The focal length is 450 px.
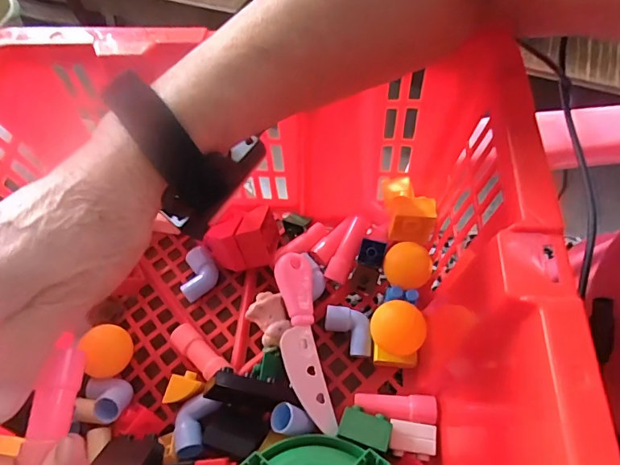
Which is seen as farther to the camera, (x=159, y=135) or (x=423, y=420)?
(x=423, y=420)

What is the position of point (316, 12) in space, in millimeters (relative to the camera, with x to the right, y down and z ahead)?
(3, -102, 209)

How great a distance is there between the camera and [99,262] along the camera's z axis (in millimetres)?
186

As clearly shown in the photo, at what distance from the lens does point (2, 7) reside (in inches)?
41.90

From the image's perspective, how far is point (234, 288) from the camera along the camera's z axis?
0.37 m

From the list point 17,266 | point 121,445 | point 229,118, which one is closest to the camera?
point 17,266

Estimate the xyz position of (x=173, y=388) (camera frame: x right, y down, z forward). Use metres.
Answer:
(-0.095, 0.109, 0.314)

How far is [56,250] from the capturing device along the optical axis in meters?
0.18

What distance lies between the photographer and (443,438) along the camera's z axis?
296mm

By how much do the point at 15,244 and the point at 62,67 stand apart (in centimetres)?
18.5

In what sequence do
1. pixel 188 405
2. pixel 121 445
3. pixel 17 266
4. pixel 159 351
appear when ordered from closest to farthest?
pixel 17 266
pixel 121 445
pixel 188 405
pixel 159 351

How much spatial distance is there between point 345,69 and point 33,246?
6.23 inches

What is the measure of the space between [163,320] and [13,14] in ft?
3.50

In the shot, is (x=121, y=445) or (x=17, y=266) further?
(x=121, y=445)

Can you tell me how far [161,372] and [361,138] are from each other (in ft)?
0.79

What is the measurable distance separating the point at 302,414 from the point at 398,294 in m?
0.11

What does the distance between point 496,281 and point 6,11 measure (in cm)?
127.3

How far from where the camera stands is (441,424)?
0.984 feet

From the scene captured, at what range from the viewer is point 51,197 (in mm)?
184

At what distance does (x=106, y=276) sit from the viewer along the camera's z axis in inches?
7.47

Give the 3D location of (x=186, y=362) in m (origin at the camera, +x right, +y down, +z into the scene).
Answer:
(-0.092, 0.096, 0.335)

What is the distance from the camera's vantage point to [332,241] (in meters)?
0.37

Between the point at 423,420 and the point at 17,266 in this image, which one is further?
the point at 423,420
